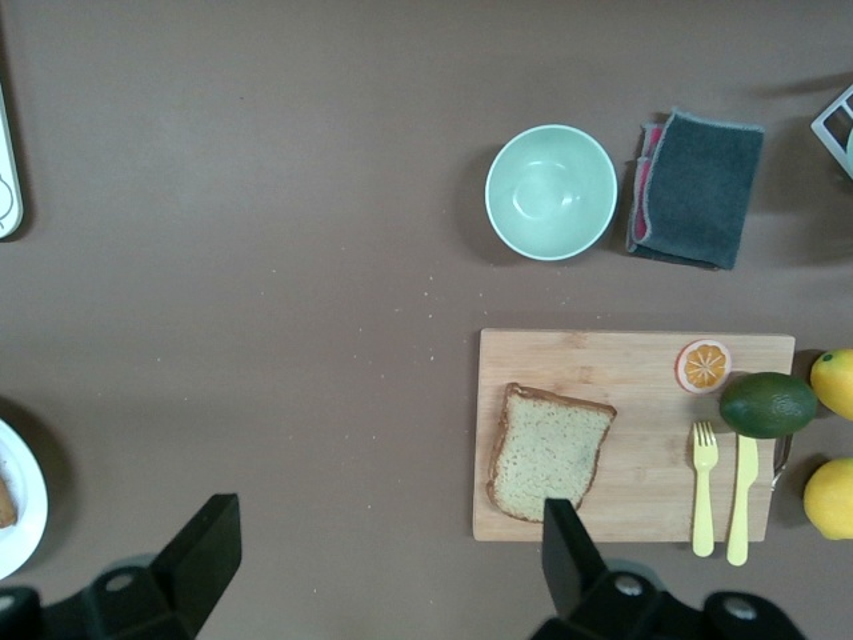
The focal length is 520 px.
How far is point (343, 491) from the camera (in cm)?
57.0
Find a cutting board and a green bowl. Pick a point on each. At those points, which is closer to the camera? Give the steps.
Cutting board: pixel (637, 500), depth ≈ 56.3 cm
Green bowl: pixel (552, 176), depth ≈ 49.7 cm
Compare the depths: 49.7 < 56.3
Closer to the camera: green bowl
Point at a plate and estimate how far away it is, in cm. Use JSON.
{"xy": [19, 467], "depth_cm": 54.2}
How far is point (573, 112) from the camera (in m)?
0.503
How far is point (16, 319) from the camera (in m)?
0.533
